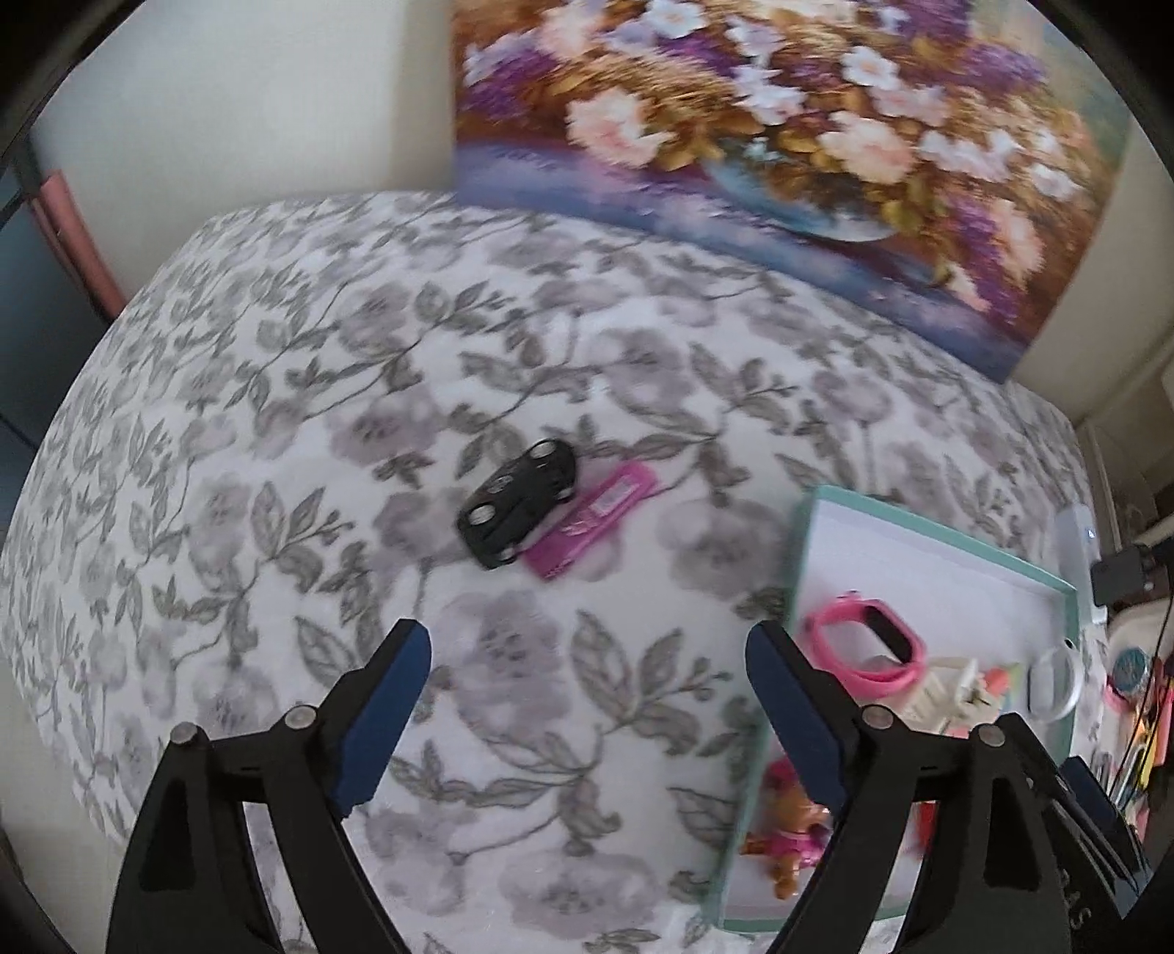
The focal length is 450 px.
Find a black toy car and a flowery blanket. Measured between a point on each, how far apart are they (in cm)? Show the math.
Black toy car: pixel (523, 492), depth ≈ 21.3 cm
Flowery blanket: pixel (254, 468), depth ≈ 24.0 cm
Gap across the image ≈ 19.1 cm
Depth gap = 24.0 - 21.3 = 2.7 cm
Total distance = √(gap across the image² + depth gap²) = √(19.1² + 2.7²) = 19.3 cm
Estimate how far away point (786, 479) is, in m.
0.250
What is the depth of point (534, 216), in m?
0.352
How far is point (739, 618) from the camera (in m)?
0.217
